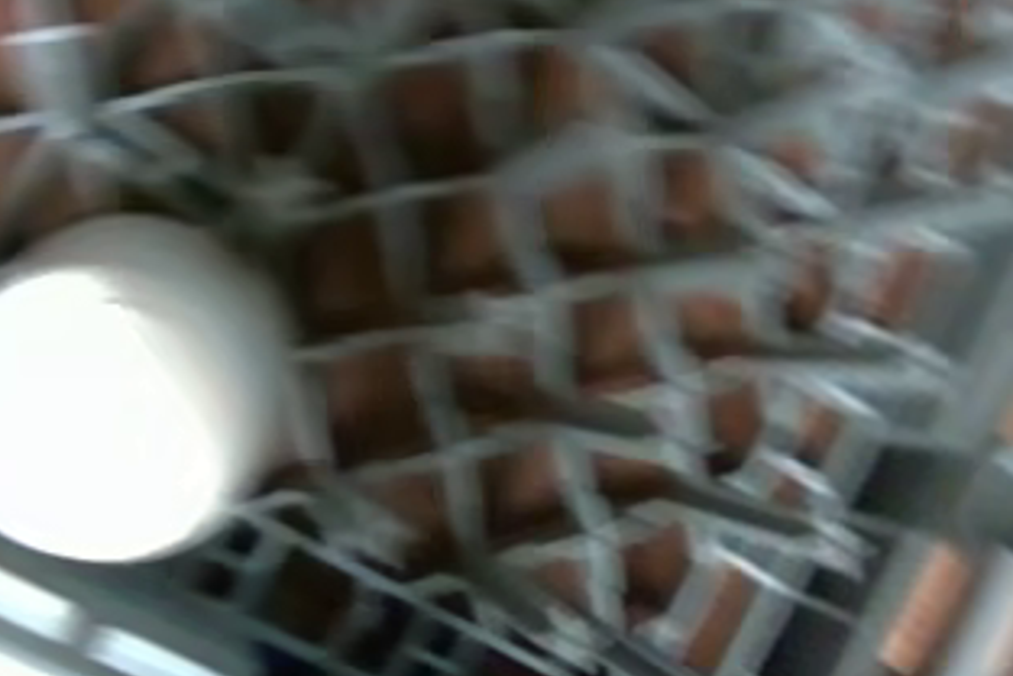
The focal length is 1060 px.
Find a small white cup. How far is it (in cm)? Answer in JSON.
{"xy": [105, 392], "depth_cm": 19.7}
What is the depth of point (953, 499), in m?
0.313
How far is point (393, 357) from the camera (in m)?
0.311
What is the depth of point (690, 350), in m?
0.344
